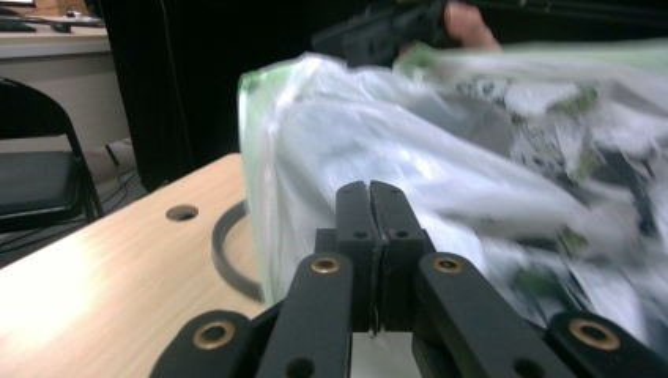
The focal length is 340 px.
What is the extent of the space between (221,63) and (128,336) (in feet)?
4.499

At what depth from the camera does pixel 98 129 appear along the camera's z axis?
5.137 feet

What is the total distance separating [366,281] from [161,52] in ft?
5.163

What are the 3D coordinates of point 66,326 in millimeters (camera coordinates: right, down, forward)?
(-284, 146, 359)

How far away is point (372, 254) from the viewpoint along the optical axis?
83 mm

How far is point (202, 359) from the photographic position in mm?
51

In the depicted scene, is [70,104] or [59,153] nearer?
[59,153]

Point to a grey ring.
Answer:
(224, 254)

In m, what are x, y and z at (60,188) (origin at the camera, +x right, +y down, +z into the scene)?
(-0.787, -0.003, 0.974)

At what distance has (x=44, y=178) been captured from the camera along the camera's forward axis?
3.290 ft

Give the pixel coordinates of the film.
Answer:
(441, 158)

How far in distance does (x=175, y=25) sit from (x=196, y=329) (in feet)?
5.224

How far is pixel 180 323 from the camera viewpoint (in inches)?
14.94

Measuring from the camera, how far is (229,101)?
156.1cm

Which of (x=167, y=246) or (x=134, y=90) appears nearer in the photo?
(x=167, y=246)

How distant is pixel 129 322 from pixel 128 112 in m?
1.259

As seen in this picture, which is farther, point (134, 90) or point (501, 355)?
point (134, 90)

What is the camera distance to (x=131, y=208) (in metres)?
0.553

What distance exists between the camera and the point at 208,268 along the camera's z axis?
45.8 centimetres
